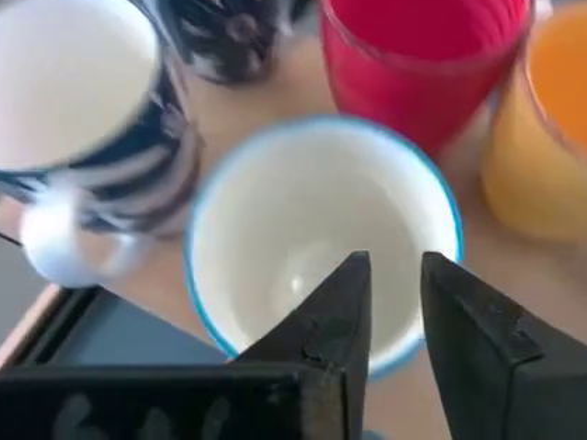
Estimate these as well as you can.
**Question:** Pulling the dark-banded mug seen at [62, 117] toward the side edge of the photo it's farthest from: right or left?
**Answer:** Right

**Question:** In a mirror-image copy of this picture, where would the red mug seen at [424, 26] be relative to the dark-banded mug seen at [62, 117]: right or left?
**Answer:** Left

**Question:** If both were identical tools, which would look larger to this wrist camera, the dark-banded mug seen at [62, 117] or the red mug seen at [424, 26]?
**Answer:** The dark-banded mug

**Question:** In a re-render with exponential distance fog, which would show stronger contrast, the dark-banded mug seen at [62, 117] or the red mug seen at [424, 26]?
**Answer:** The dark-banded mug

